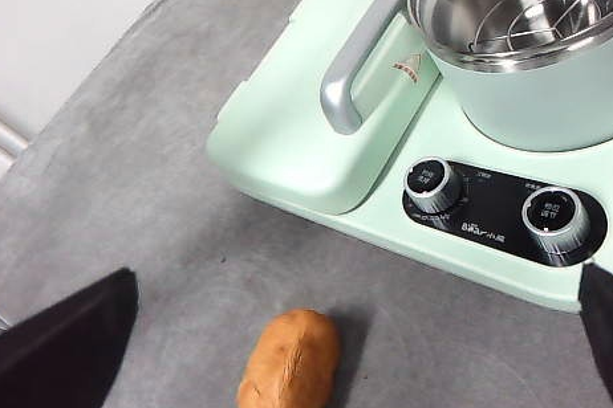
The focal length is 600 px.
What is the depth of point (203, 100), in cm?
72.3
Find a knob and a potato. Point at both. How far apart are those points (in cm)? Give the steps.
Knob: pixel (433, 184), depth ≈ 38.3 cm
Potato: pixel (288, 376), depth ≈ 38.3 cm
Gap across the image ≈ 15.4 cm
Depth gap = 38.3 − 38.3 = 0.0 cm
Distance = √(gap across the image² + depth gap²) = √(15.4² + 0.0²) = 15.4 cm
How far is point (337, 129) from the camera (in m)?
0.429
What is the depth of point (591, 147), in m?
0.368
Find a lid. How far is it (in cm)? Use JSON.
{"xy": [498, 24], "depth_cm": 39.7}
